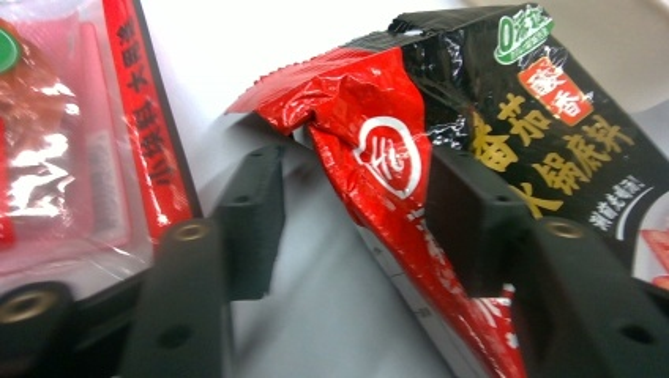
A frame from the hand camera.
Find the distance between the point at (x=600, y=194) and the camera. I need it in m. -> ~0.123 meters
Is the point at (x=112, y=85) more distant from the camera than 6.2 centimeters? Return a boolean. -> true
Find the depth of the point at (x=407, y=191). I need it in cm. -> ~9.3 centimeters
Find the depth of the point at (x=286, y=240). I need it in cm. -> ~10.5 centimeters
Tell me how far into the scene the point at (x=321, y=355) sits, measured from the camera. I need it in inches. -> ~3.7 inches
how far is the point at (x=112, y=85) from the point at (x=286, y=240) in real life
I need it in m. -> ~0.064 meters
